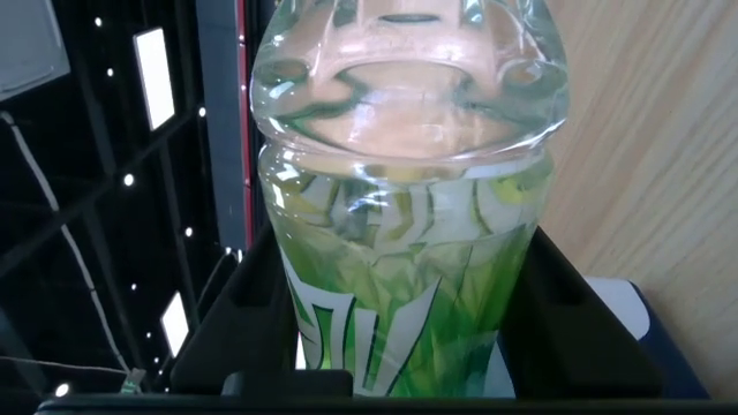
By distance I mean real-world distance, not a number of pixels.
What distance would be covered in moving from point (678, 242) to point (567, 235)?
0.077 m

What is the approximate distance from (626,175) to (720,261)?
0.192ft

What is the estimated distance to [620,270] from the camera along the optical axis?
6.94 inches

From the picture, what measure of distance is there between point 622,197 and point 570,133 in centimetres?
6.4

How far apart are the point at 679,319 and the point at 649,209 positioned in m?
0.046

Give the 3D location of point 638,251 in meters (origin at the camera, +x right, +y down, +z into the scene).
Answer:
(0.121, 0.019, 0.166)

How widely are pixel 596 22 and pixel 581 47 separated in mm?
16

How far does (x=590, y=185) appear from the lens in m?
0.203

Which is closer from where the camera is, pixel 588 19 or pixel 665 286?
pixel 665 286

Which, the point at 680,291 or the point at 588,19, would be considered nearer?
the point at 680,291

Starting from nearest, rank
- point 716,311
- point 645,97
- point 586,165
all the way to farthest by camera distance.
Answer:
1. point 716,311
2. point 645,97
3. point 586,165

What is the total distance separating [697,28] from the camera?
14.7 centimetres

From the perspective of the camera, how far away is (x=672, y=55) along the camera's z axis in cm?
15.7

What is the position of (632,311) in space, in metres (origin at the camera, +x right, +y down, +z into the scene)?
(0.099, 0.038, 0.139)

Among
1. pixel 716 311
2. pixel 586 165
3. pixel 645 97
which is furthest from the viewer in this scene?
pixel 586 165

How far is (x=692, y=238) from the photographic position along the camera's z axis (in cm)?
13.8

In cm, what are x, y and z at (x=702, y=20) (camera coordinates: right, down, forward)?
(13.1, -7.4, 14.5)

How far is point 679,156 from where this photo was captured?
5.80 inches

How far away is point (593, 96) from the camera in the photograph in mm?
209

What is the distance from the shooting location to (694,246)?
13.7 centimetres

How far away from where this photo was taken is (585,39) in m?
0.223

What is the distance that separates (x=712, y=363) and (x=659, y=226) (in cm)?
5.3

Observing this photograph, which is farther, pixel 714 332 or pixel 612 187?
pixel 612 187
